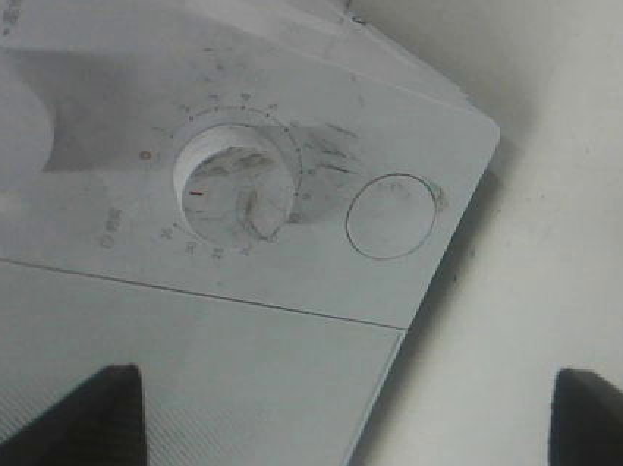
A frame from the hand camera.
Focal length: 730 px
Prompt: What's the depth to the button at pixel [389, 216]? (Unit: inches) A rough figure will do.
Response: 11 in

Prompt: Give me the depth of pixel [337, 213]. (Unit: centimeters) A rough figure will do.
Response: 26 cm

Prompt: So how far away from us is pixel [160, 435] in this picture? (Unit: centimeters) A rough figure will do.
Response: 29 cm

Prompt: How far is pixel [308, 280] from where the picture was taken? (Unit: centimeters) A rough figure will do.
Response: 27 cm

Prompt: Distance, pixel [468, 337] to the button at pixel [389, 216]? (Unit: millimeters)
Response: 62 mm

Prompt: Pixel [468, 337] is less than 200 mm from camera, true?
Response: nope

